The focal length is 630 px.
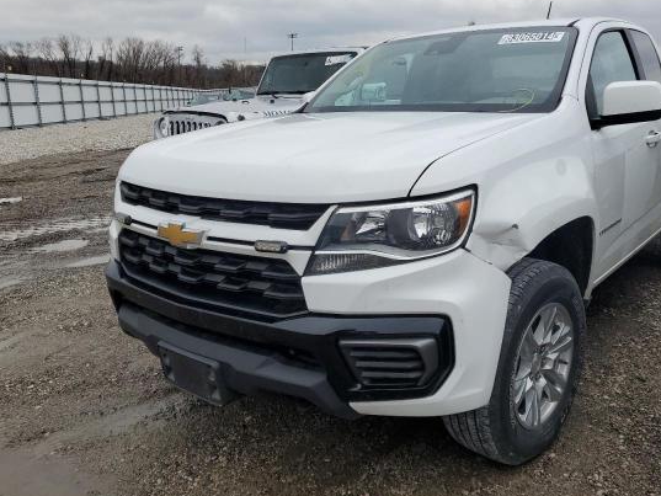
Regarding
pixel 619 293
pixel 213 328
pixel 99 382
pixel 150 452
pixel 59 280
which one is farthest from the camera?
pixel 59 280

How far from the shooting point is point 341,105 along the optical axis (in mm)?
3709

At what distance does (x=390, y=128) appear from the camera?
264 centimetres

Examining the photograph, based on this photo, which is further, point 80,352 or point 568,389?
point 80,352

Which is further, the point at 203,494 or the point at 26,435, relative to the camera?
the point at 26,435

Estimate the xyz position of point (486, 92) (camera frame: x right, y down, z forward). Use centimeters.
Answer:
(79, -79, 317)

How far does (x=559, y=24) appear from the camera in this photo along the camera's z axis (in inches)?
135

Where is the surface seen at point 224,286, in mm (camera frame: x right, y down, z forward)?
(-378, 136, 2282)

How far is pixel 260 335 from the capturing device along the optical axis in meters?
2.17

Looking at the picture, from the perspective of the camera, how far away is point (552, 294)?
239cm

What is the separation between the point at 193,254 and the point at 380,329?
0.80 m

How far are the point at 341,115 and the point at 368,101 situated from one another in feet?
1.10

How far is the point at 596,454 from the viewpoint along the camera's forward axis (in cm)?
263

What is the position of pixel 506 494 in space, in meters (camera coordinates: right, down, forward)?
(0.68, 0.95, 2.43)

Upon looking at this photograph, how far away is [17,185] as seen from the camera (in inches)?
458

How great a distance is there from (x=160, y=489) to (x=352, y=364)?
1.10 metres

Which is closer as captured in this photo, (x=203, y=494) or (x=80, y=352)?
(x=203, y=494)

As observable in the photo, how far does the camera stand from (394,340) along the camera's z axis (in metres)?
2.01

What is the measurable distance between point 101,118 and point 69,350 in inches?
1443

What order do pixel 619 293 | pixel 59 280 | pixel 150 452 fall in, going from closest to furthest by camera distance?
1. pixel 150 452
2. pixel 619 293
3. pixel 59 280

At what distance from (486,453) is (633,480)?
0.61 meters

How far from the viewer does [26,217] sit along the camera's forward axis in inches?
329

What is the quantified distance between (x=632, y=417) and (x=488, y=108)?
1.59 m
